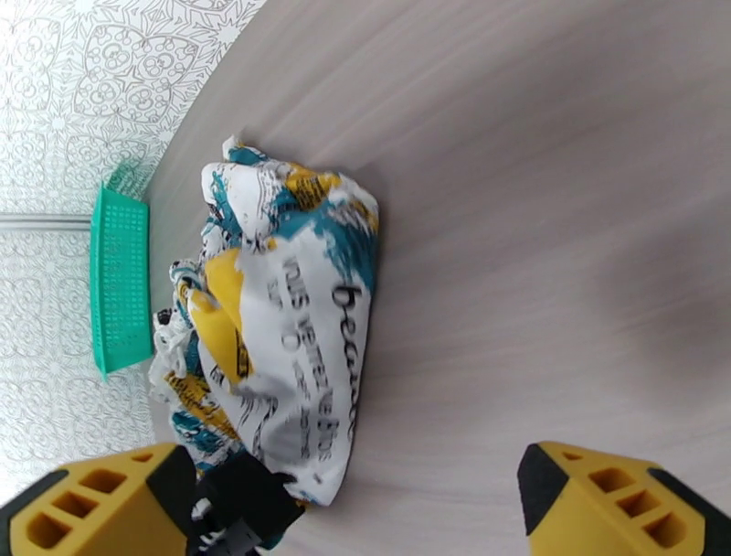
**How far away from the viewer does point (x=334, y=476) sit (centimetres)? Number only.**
22.5

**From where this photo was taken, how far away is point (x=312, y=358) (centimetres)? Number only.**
20.3

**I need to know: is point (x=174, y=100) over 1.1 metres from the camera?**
no

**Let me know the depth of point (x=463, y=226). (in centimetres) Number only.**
17.4

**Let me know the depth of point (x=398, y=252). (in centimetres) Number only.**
20.3

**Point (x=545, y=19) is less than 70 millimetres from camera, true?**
no

